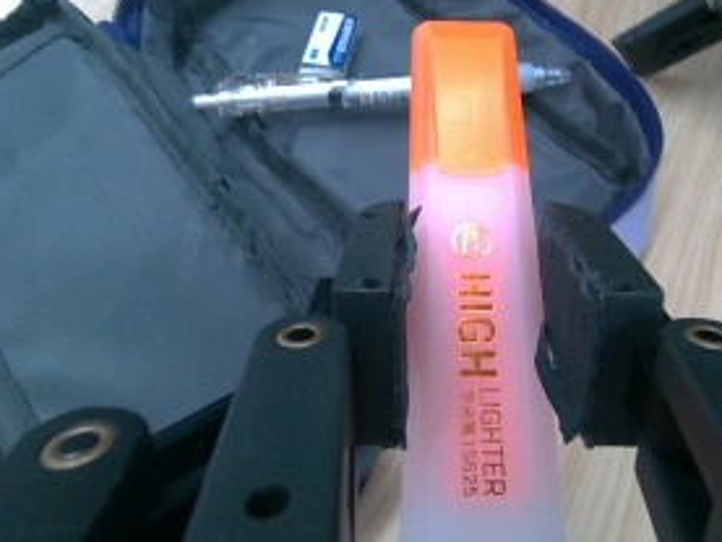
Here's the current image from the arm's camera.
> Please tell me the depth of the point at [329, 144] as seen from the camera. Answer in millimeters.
227
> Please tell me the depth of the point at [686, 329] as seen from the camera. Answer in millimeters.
72
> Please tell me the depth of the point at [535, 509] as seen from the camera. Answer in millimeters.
86
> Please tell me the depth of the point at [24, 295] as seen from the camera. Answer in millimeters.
189
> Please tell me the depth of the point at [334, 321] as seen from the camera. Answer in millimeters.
80
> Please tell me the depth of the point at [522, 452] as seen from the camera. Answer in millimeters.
89
